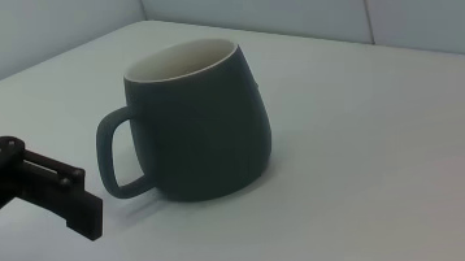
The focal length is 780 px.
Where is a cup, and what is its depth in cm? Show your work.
Location: (195, 111)
Edges: (96, 143), (263, 106)
Apparent span = sqrt((263 - 96)^2 + (143 - 106)^2) = 171 px
True span: about 11.6 cm
Distance = focal length * true span / apparent span = 780 * 11.6 / 171 = 52.9 cm
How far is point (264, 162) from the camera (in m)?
0.53
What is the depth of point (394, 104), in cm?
58.0
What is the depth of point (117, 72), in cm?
84.5
